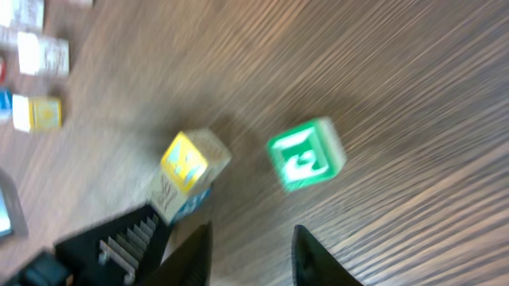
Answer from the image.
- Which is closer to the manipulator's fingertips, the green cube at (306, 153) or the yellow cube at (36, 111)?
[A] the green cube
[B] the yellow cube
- [A]
